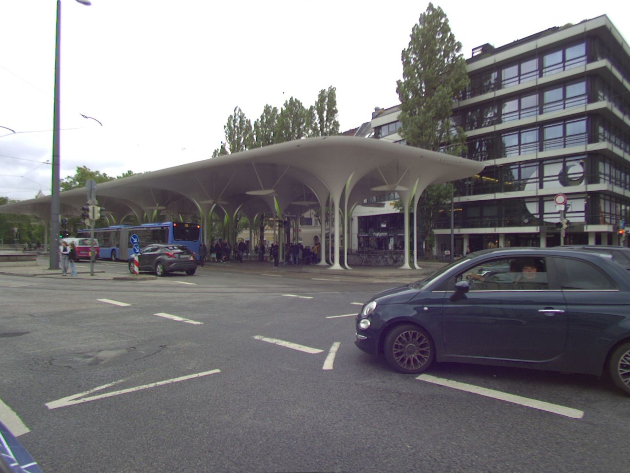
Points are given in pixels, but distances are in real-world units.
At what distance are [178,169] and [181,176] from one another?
0.74 metres

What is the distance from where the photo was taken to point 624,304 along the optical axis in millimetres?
3992

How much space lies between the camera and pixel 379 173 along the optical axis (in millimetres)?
24488

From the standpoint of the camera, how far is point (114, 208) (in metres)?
47.8

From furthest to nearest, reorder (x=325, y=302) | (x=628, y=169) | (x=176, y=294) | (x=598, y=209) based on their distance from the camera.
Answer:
(x=628, y=169) > (x=598, y=209) > (x=176, y=294) > (x=325, y=302)

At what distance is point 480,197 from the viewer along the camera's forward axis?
49.0 metres

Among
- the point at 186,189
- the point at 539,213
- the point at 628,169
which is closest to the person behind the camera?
the point at 186,189

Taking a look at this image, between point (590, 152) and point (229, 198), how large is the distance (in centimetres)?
3275

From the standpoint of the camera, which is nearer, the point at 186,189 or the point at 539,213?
the point at 186,189

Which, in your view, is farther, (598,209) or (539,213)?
(539,213)

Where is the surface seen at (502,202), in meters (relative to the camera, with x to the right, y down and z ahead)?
(19.72, -3.51, 41.74)

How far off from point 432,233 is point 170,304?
123 feet

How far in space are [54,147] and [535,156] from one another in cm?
4029

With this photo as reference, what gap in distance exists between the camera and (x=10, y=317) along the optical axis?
27.0 ft

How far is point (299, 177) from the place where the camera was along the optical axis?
28.1 m

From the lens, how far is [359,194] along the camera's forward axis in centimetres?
3704

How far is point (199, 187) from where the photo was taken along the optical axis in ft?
106

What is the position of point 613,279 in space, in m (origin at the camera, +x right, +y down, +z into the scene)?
(3.08, 0.43, 4.11)

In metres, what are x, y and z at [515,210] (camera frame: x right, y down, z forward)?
(23.09, -2.95, 45.68)

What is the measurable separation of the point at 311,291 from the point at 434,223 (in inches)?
1259

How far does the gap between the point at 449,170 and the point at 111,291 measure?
19550 mm

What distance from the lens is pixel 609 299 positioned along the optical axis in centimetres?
404
